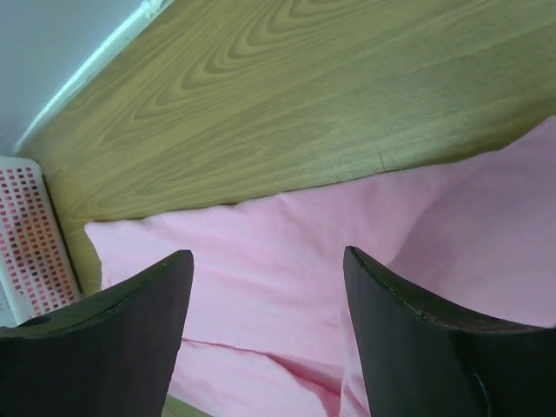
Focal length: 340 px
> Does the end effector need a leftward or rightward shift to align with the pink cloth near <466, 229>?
right
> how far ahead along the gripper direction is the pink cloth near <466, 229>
approx. 24 millimeters
